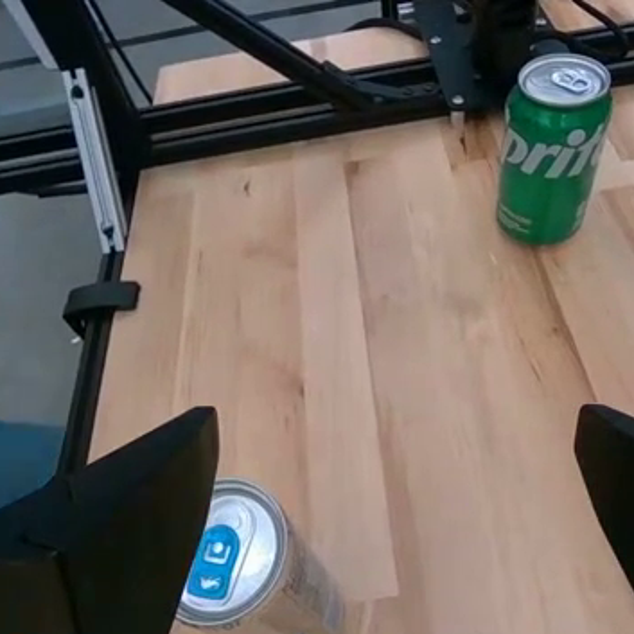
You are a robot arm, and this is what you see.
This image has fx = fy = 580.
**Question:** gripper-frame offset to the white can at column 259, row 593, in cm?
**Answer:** left 4.1, down 10.0, forward 5.9

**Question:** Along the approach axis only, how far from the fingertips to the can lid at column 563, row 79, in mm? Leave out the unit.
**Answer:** 293

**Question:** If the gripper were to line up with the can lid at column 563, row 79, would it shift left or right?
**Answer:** right

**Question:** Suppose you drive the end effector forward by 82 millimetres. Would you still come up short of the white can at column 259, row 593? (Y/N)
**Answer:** N

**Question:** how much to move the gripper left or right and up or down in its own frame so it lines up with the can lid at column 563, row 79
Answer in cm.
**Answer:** right 12.1, up 7.3

